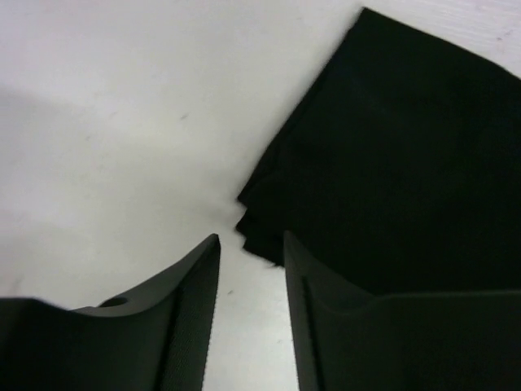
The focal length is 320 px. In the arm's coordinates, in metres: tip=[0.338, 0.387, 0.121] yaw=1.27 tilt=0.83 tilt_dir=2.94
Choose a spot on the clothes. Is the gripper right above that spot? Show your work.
Clothes: pixel (407, 163)
Spot straight below the gripper: (269, 218)
Error right in the image ≈ 0.096 m
Error up in the image ≈ 0.038 m
Image right, in the arm's axes = (cos(yaw), sin(yaw)) = (cos(1.27), sin(1.27)) = (0.296, 0.955)
Image up, in the arm's axes = (-sin(yaw), cos(yaw)) = (-0.955, 0.296)
Move = error right · image right + error up · image up = 0.096 · (0.296, 0.955) + 0.038 · (-0.955, 0.296) = (-0.008, 0.103) m
Goal = tip + move = (0.338, 0.387) + (-0.008, 0.103) = (0.330, 0.490) m
Length of the move = √((-0.008)² + 0.103²) = 0.103 m
Lined up (within 0.02 m)? 0.103 ≥ 0.02, so no
